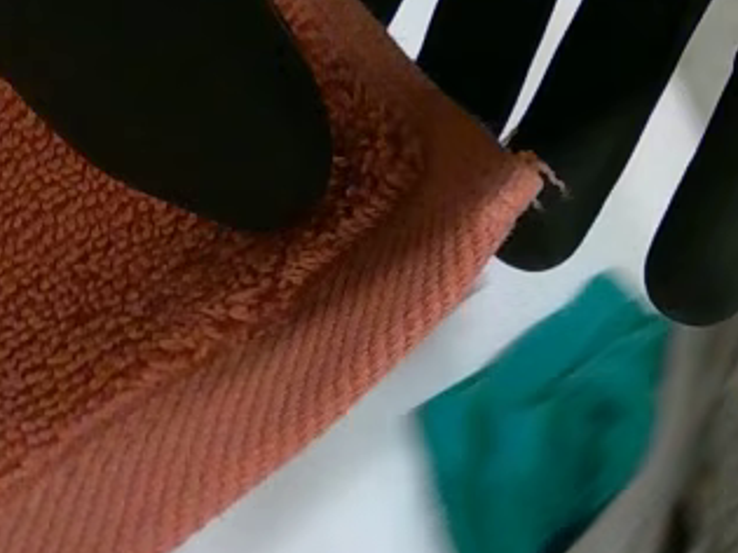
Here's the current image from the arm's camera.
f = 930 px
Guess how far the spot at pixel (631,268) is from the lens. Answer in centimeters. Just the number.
39.9
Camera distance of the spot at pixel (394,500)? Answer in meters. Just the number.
0.239
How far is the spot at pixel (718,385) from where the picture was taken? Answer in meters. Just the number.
0.272
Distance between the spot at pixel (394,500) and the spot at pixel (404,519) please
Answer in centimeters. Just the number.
0.6
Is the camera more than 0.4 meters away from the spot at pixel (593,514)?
No.
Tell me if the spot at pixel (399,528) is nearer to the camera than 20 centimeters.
No.
